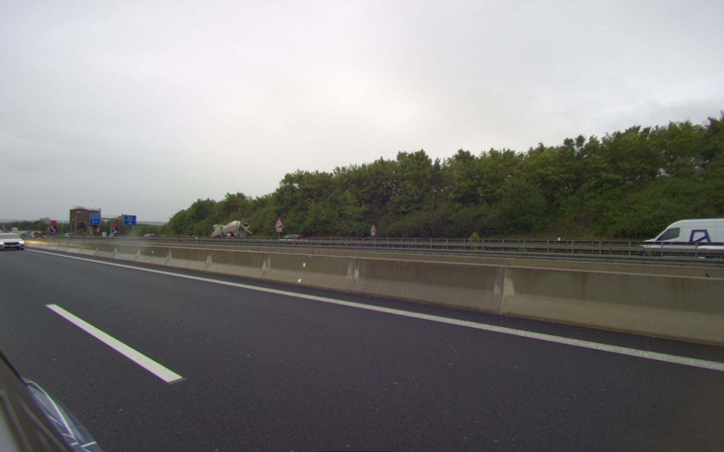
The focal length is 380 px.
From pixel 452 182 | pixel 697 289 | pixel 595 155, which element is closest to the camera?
pixel 697 289

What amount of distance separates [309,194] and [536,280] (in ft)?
206

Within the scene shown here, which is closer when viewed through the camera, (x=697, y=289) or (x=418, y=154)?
(x=697, y=289)

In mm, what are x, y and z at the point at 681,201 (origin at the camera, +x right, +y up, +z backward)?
(29105, 2038, -33634)

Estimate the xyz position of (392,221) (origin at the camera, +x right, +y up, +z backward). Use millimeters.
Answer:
(5203, 499, -54404)

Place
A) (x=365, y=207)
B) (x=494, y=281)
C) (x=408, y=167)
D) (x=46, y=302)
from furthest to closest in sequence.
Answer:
(x=365, y=207), (x=408, y=167), (x=46, y=302), (x=494, y=281)

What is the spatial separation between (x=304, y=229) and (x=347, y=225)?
10073mm

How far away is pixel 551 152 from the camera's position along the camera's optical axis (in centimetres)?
4621

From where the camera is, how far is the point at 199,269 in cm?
1370

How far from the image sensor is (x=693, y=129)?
3958 centimetres

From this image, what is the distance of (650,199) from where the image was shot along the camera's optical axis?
35605mm

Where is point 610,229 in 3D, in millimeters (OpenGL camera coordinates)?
(24585, -423, -36356)

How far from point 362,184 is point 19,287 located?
59552 millimetres

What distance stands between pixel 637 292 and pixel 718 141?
44.0 m

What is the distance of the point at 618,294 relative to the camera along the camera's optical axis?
5.43 m

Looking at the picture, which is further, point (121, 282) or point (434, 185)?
point (434, 185)

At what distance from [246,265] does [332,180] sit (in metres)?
54.1

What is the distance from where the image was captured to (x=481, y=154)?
175ft

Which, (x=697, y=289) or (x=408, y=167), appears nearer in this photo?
(x=697, y=289)

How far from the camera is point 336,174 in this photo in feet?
217

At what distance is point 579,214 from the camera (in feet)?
130

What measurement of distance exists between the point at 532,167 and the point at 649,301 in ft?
142

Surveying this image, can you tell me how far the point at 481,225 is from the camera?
44119mm
